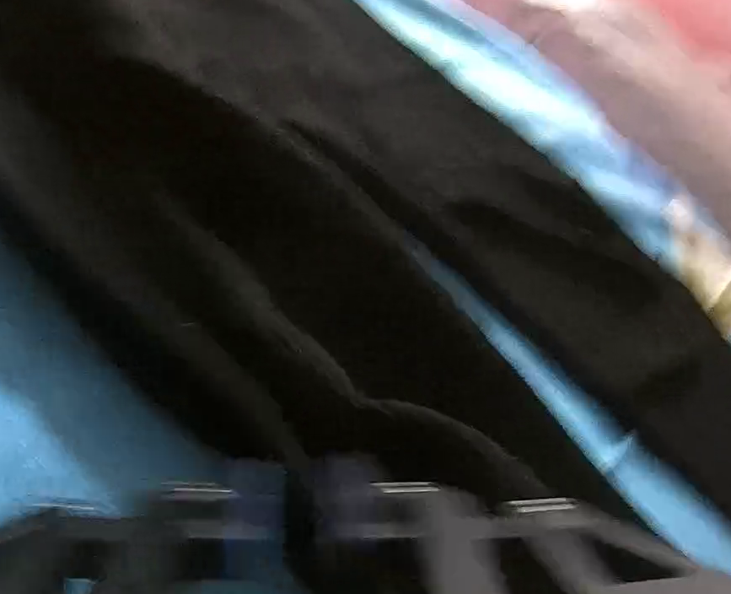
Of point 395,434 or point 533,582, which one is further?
point 395,434

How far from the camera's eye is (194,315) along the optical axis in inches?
6.05

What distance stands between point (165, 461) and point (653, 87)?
2.763 ft

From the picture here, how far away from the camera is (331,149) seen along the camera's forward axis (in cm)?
27.6

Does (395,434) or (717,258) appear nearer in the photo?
(395,434)

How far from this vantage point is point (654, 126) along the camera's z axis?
765mm

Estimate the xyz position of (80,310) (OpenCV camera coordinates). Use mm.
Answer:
(-73, 3, 151)

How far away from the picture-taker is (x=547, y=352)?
0.25 meters

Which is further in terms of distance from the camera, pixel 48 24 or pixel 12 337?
pixel 48 24

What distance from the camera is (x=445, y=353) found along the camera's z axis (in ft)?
0.59

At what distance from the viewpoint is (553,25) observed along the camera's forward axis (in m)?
0.81

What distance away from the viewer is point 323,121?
0.945 ft

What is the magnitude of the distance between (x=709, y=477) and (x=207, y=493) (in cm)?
22.9

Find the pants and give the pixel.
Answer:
[283, 141]

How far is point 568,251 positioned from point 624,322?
43 millimetres

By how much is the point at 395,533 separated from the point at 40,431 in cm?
10.1

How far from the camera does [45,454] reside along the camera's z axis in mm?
136

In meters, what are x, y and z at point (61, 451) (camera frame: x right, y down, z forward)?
(-0.074, 0.038, 0.140)
